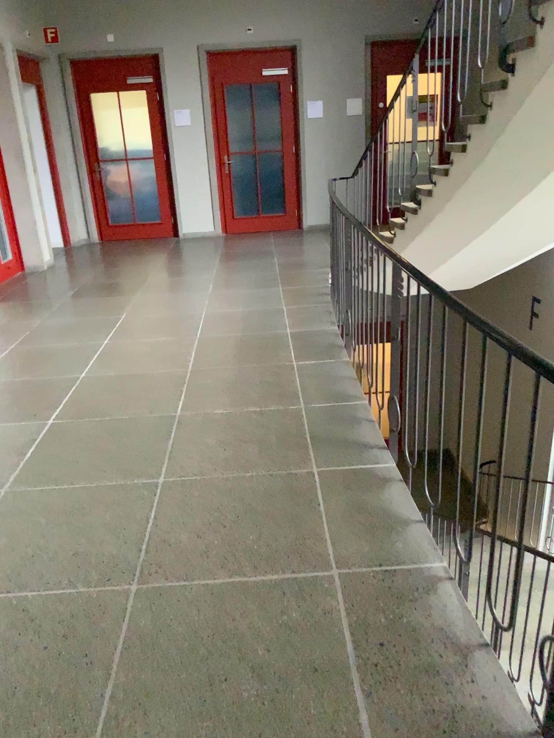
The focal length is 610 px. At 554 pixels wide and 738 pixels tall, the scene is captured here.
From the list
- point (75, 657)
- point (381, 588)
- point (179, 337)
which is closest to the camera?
point (75, 657)

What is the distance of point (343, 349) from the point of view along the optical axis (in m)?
4.11

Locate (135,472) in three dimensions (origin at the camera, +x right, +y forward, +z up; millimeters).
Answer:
(-639, 2783, -511)

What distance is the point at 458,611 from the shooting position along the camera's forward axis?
191 centimetres

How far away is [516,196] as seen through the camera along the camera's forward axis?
3.81 meters

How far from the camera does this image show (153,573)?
2139 mm

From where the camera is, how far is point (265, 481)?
268 centimetres

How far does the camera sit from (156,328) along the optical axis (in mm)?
4793

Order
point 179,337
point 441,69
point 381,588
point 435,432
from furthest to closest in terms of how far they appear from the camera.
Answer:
point 179,337
point 441,69
point 435,432
point 381,588

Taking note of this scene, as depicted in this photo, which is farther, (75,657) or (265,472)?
(265,472)

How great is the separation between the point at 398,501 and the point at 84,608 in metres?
1.25

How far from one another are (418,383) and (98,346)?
2.81 meters

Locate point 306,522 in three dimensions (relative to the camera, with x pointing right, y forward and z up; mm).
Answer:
(118, 2391, -631)

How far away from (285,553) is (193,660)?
543mm

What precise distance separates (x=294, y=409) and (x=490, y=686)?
1.87m

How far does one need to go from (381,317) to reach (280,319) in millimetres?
1945

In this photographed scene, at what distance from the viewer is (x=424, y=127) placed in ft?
13.9

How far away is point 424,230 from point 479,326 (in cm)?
316

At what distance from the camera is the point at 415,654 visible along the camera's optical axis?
69.2 inches

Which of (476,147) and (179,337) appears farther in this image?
(179,337)

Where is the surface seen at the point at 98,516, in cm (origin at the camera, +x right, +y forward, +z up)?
(-72, 247, -63)

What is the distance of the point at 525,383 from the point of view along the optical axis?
1.51 metres

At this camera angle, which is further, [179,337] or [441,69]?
[179,337]
